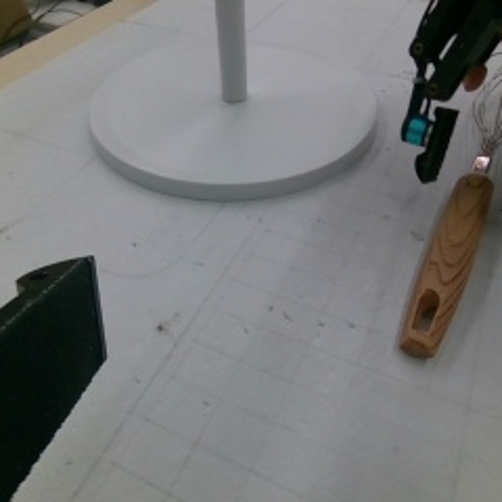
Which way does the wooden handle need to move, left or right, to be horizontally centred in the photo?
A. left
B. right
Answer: A.
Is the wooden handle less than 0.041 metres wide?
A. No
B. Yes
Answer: B.
